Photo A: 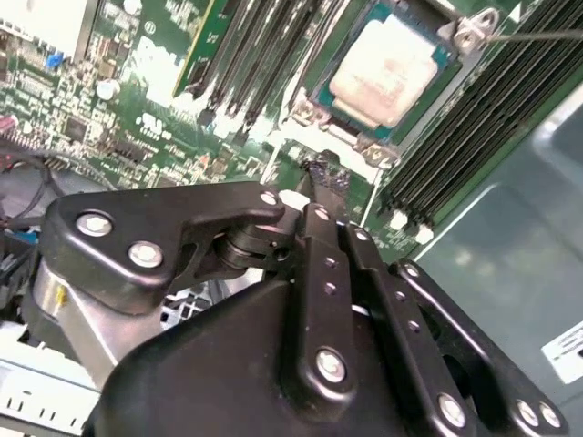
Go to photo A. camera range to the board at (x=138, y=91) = 194 millimetres.
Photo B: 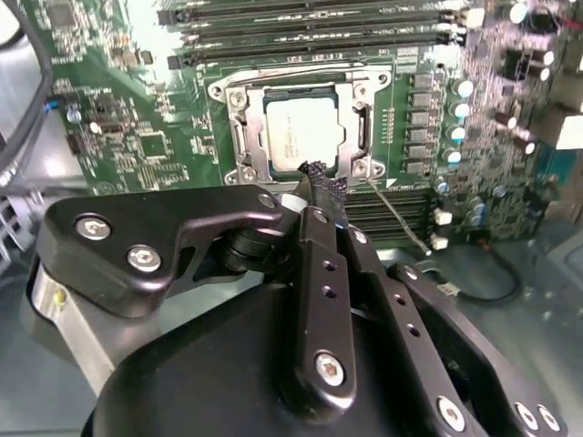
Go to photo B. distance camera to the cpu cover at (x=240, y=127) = 211 millimetres.
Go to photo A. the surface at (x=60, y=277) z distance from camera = 69 millimetres.
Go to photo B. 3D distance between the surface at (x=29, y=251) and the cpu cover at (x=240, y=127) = 185 millimetres.
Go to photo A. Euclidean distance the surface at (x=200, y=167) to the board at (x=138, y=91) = 53 millimetres.
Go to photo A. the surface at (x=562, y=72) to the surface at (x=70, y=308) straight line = 230 millimetres.
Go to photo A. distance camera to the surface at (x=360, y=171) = 212 millimetres.
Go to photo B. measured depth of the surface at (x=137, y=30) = 190 millimetres.
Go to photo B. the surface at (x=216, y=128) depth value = 217 millimetres.
